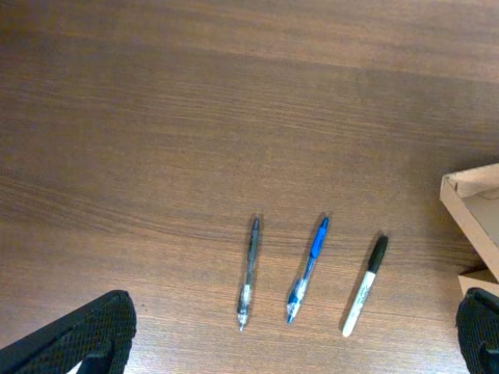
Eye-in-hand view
[request] Checking alignment with the grey pen located at 247,287: does the arm go left or right?
[reply] Left
[request] How far away does the blue pen located at 295,299 sit from the point where this was shot?
[reply] 17.0 inches
[request] Along the approach direction, how far is the grey pen located at 247,287 past the fingertips?
[reply] 10.4 inches
